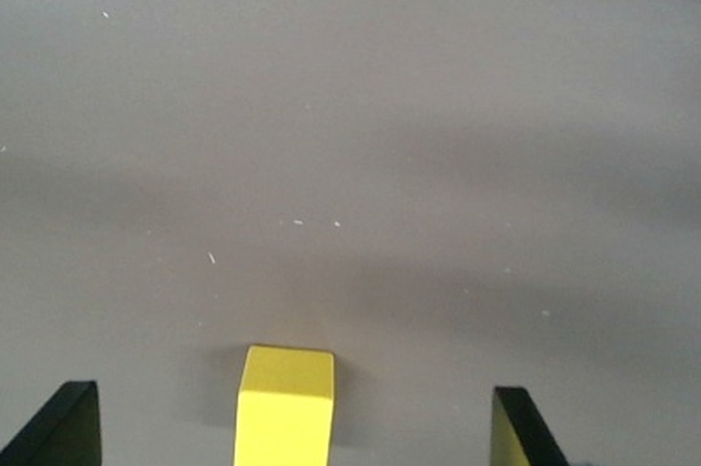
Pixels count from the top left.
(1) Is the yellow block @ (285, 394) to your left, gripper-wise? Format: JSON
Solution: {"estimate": true}
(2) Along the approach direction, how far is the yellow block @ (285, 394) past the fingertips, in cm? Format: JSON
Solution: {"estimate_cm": 18}
